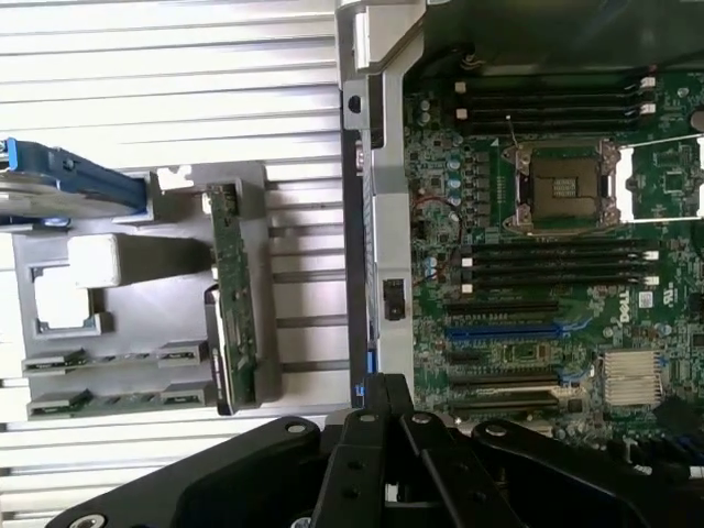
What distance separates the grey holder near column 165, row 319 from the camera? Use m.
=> Roughly 0.370 m from the viewpoint.
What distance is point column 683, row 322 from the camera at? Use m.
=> About 0.361 m.
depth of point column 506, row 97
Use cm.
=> Roughly 35.1 cm from the viewpoint.
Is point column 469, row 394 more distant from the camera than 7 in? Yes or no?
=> yes
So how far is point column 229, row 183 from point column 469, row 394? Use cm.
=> Straight line: 25.9 cm.
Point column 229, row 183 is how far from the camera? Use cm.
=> Close to 32.4 cm.
